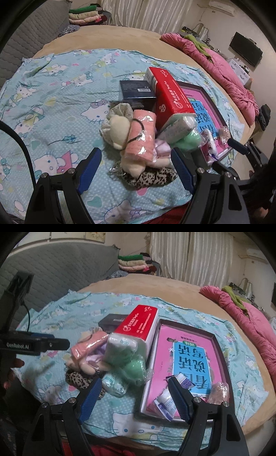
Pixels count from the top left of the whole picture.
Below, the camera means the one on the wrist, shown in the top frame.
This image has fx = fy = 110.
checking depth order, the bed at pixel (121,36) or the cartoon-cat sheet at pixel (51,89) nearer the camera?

cartoon-cat sheet

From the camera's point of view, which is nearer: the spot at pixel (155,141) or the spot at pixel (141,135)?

spot at pixel (141,135)

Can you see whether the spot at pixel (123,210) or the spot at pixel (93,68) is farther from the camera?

spot at pixel (93,68)

